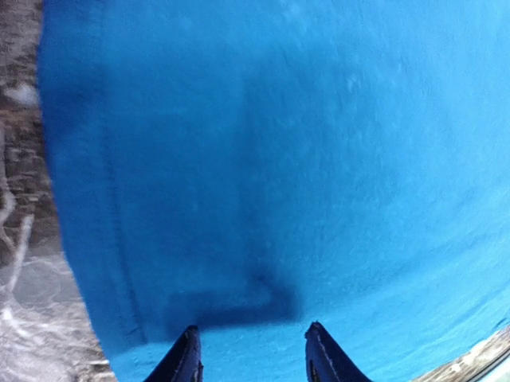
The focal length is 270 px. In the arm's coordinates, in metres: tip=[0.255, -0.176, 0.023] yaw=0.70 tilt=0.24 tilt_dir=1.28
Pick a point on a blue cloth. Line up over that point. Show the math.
Blue cloth: pixel (272, 166)
Spot straight below the gripper: (251, 325)
Gap right in the picture: about 0.007 m
Gap up in the picture: about 0.062 m
Picture right, in the arm's axes = (cos(yaw), sin(yaw)) = (cos(0.70), sin(0.70)) = (0.765, 0.644)
Picture up, in the arm's axes = (-sin(yaw), cos(yaw)) = (-0.644, 0.765)
Move = gap right * picture right + gap up * picture up = 0.007 * (0.765, 0.644) + 0.062 * (-0.644, 0.765) = (-0.035, 0.052) m
Goal = tip + move = (0.255, -0.176) + (-0.035, 0.052) = (0.220, -0.124) m
Distance to move = sqrt((-0.035)^2 + 0.052^2) = 0.063 m
Lined up before moving (within 0.02 m)? 0.063 >= 0.02, so no
